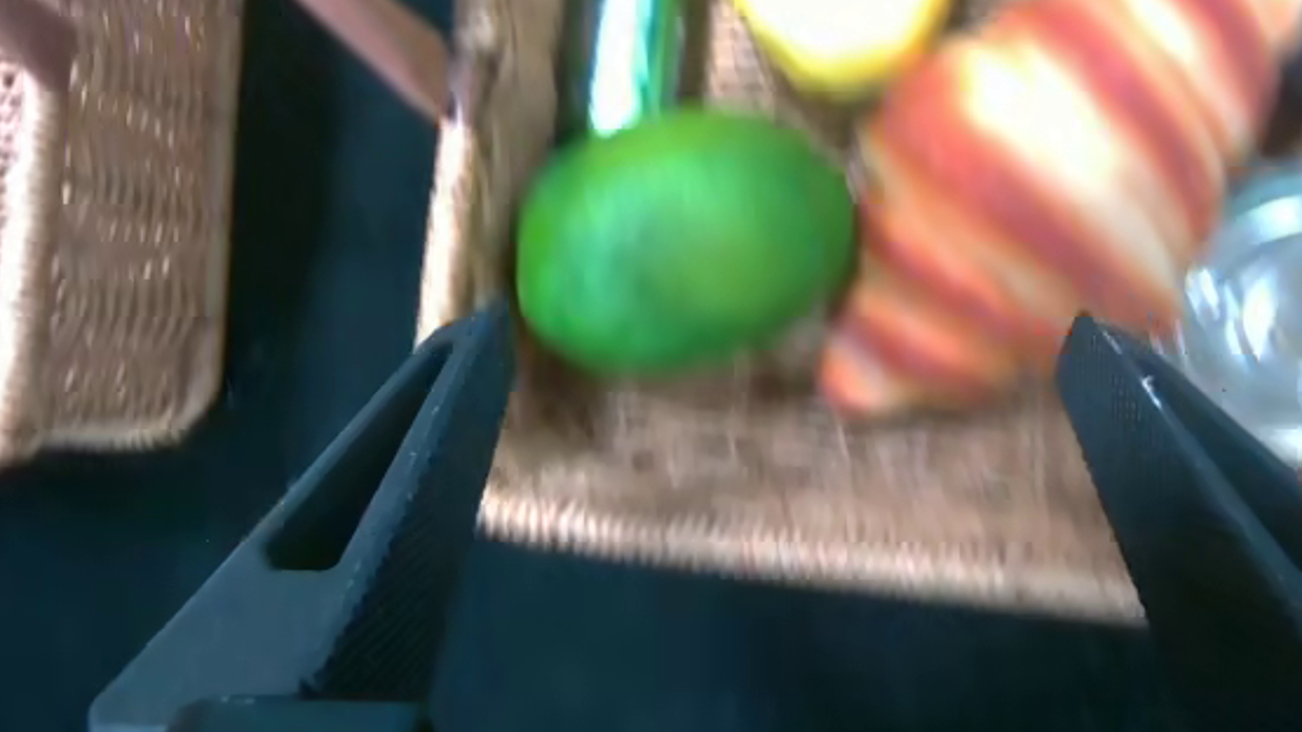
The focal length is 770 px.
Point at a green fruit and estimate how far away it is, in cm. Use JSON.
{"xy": [690, 212], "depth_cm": 15.8}
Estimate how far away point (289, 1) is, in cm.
22.8
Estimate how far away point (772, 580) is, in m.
0.231
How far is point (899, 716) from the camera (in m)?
0.233
